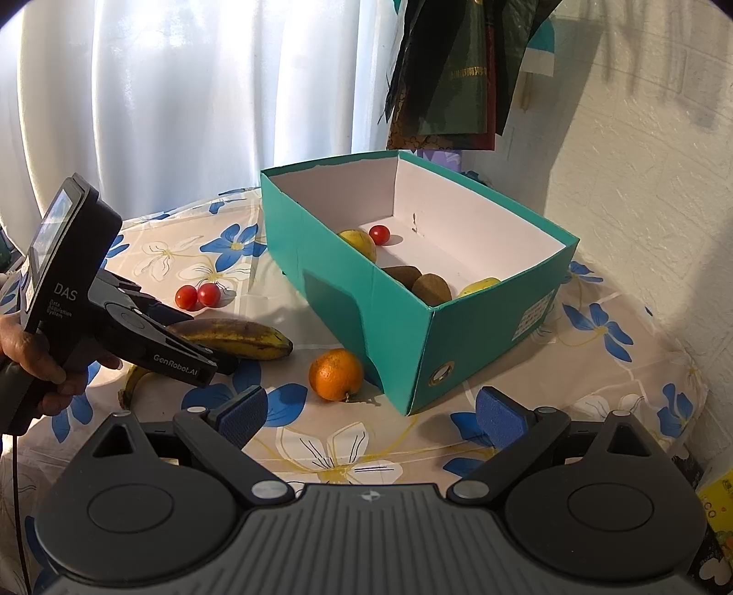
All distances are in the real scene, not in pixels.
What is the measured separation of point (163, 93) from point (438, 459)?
653mm

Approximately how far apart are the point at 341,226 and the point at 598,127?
427 mm

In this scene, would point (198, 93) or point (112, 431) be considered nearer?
point (112, 431)

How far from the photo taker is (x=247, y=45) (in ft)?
1.386

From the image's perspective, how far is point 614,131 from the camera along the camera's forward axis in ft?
1.151

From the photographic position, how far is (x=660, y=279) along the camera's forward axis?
349mm

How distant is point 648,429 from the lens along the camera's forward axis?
239 mm

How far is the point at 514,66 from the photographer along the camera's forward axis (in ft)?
1.054

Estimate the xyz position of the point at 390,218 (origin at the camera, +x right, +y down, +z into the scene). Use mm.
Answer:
(30, -140, 512)

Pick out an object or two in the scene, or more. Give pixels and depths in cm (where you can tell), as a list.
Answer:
- box (403, 330): 21.6 cm
- tomato (379, 234)
- textured wall (642, 192): 34.5 cm
- orange (336, 374): 24.5 cm

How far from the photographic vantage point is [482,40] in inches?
11.59

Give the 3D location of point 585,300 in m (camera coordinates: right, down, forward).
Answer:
(0.281, -0.012, 0.386)

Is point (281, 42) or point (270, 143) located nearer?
point (281, 42)

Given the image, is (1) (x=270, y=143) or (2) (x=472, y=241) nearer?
(2) (x=472, y=241)

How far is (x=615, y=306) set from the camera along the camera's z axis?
377 mm

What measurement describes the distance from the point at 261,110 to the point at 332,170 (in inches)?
10.26

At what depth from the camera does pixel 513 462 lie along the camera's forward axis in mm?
63

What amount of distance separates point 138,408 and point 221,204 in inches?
14.80
